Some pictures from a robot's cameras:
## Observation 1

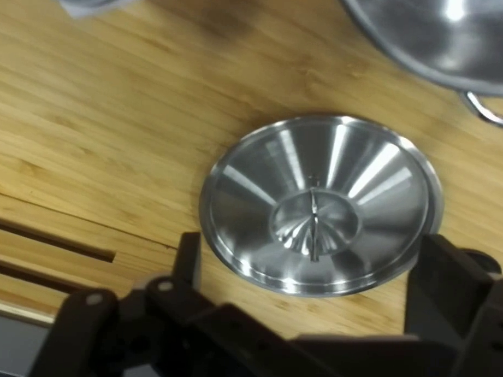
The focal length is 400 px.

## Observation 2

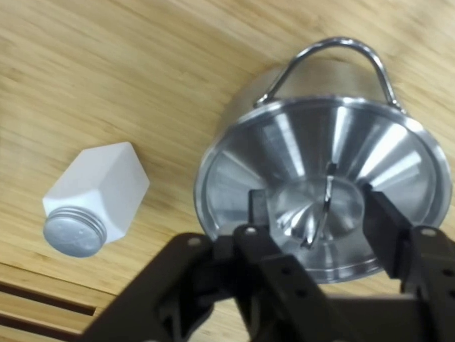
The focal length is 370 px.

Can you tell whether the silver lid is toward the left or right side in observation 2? left
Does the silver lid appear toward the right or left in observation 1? right
